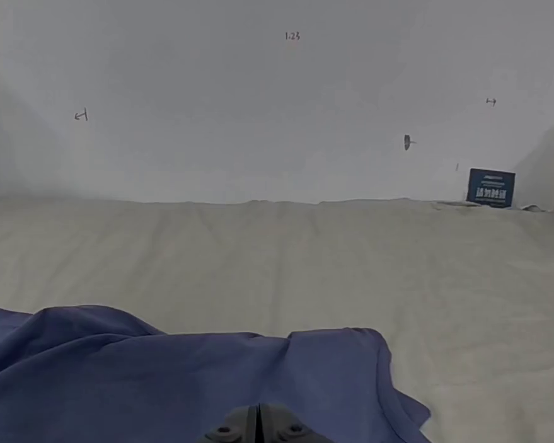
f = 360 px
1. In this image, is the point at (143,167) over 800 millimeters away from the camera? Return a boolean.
true
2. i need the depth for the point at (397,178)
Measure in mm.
Looks like 1032 millimeters.
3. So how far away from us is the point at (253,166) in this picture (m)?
1.028 meters from the camera.
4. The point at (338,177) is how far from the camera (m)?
The depth is 1.034 meters.
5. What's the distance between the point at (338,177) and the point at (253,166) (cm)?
Around 24.6 centimeters.
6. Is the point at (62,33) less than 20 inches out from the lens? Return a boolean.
false
